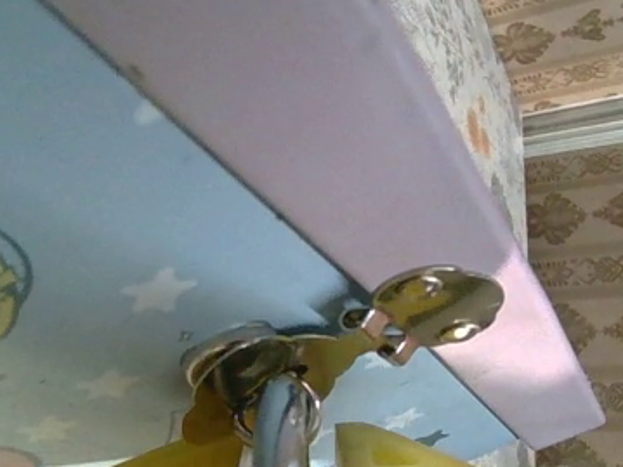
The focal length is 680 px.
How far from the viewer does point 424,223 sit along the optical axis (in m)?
0.07

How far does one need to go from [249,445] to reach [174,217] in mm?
34

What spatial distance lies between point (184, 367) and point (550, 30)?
73.7cm

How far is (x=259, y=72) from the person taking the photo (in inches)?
2.13

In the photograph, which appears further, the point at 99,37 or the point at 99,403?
the point at 99,403

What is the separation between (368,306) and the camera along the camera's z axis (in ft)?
0.27

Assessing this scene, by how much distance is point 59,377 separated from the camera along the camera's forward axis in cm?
8.5

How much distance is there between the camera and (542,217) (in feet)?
2.71

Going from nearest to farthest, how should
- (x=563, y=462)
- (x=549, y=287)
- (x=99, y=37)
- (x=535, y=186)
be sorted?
(x=99, y=37) → (x=563, y=462) → (x=549, y=287) → (x=535, y=186)

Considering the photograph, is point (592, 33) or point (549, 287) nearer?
point (592, 33)

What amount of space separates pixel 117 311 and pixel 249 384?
0.059 feet

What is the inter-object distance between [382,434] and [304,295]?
2.3 centimetres

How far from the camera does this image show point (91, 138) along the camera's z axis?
0.181 ft

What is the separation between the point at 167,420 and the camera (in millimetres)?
100

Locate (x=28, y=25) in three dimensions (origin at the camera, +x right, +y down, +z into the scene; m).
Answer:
(-0.020, -0.015, 0.047)

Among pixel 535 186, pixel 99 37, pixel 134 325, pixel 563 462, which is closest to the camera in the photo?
pixel 99 37

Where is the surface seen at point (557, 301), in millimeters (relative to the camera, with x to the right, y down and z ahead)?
(275, 75, 771)

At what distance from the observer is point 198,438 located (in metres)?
0.08

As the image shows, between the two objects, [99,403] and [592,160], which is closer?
[99,403]

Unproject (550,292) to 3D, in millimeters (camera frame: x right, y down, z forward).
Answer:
(270, 66, 778)

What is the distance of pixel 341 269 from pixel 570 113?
82.9 cm

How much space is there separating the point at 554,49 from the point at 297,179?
765mm

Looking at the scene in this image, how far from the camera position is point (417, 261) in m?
0.08
